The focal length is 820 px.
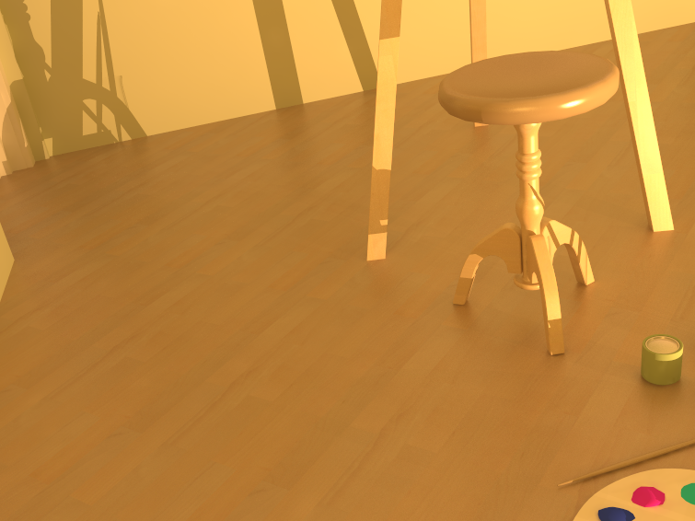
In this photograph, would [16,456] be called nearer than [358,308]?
Yes

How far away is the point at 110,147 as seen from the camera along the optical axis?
3488 millimetres

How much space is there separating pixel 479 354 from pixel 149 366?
77cm

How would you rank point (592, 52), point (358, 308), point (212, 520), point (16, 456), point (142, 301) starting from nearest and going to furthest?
point (212, 520) → point (16, 456) → point (358, 308) → point (142, 301) → point (592, 52)

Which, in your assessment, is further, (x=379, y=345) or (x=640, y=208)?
(x=640, y=208)

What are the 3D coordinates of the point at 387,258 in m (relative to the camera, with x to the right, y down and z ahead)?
(0.11, -0.01, 2.23)

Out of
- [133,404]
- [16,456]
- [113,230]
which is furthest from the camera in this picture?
[113,230]

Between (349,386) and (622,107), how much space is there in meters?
1.82

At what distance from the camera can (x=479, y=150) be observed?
2.84 meters

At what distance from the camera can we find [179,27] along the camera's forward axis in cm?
340

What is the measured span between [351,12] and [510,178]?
132cm

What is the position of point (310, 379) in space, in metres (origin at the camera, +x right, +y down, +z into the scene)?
(-0.08, 0.26, 1.77)

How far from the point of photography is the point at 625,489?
1.37m

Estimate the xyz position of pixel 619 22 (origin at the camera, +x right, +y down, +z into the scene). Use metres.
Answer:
(0.65, -0.57, 2.01)

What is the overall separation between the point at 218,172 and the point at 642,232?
1530 mm

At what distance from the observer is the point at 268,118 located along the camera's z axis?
3.53m

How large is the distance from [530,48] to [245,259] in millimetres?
2045

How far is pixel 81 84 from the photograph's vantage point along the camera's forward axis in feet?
11.2

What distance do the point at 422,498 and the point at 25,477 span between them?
80 centimetres

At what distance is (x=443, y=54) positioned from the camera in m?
3.69

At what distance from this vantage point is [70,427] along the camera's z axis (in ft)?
5.68

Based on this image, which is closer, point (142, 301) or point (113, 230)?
point (142, 301)

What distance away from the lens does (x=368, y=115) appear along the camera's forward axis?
336 cm
